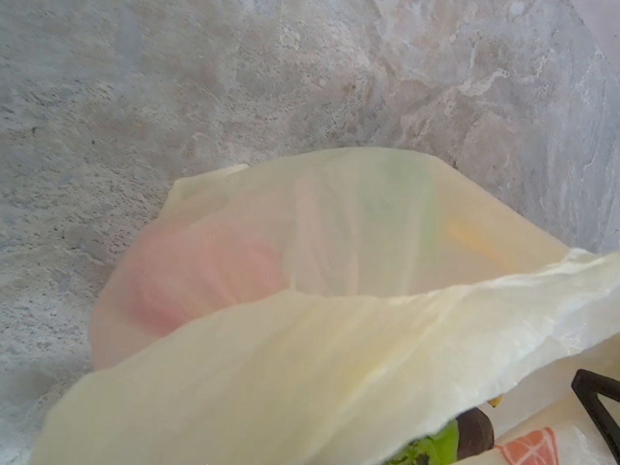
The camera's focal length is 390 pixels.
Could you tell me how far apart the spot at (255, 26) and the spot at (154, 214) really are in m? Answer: approx. 0.108 metres
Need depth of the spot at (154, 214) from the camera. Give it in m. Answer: approx. 0.180 metres
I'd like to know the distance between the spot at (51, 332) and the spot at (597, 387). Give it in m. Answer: approx. 0.289 metres
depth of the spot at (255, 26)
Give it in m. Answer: approx. 0.207 metres
